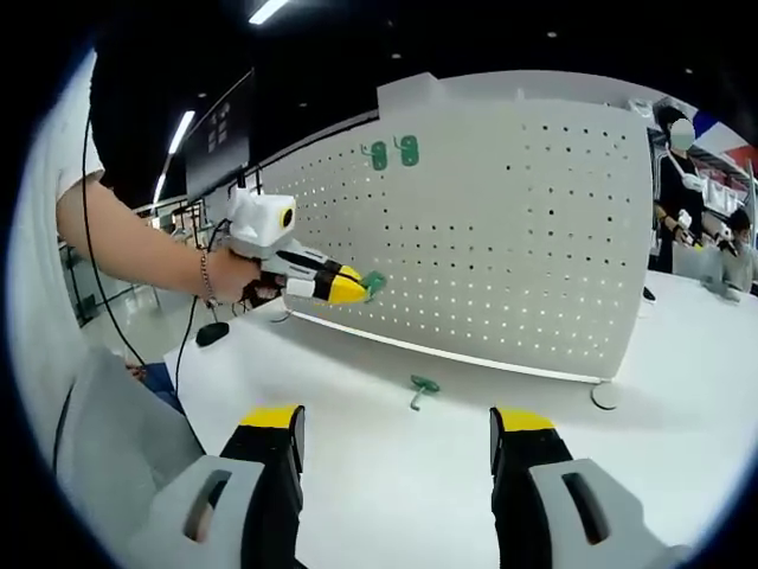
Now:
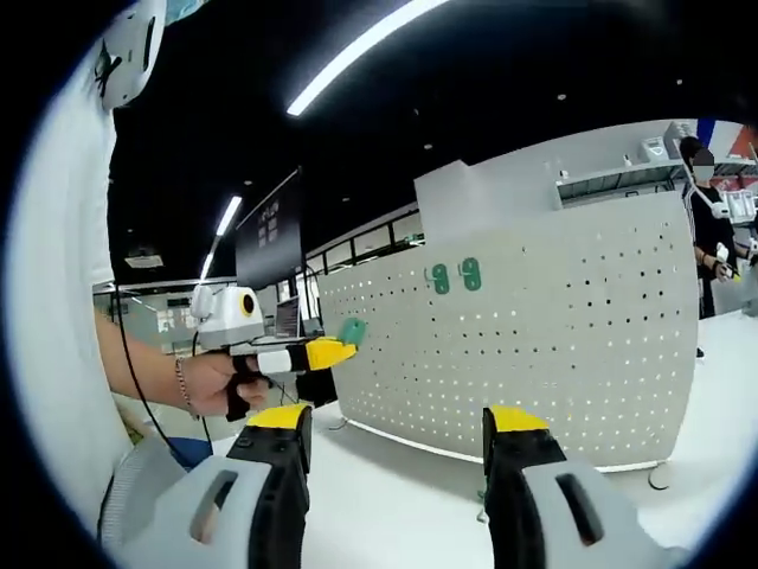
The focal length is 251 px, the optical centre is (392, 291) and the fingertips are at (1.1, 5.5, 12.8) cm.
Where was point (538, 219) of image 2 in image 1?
[485, 108]
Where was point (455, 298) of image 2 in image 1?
[392, 174]
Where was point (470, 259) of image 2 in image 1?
[409, 136]
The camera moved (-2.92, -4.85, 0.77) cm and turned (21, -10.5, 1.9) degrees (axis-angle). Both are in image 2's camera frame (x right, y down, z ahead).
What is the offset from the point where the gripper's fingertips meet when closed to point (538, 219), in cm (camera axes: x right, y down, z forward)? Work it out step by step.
In image 1: (485, 108)
Lens distortion: too large to triangulate
Estimated depth ≈ 26.6 cm
Right of the camera ≈ 18.1 cm
Down from the camera ≈ -8.9 cm
Offset = (right, down, depth) - fingertips = (18.1, -8.9, 26.6) - (1.1, 5.5, 12.8) = (17.0, -14.4, 13.8) cm
Between the fingers? no
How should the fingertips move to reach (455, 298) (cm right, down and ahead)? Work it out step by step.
In image 1: (392, 174)
Lens distortion: too large to triangulate
Estimated depth ≈ 35.7 cm
Right of the camera ≈ 9.1 cm
Down from the camera ≈ 0.9 cm
Offset = (right, down, depth) - fingertips = (9.1, 0.9, 35.7) - (1.1, 5.5, 12.8) = (8.0, -4.6, 22.9) cm
Between the fingers? no
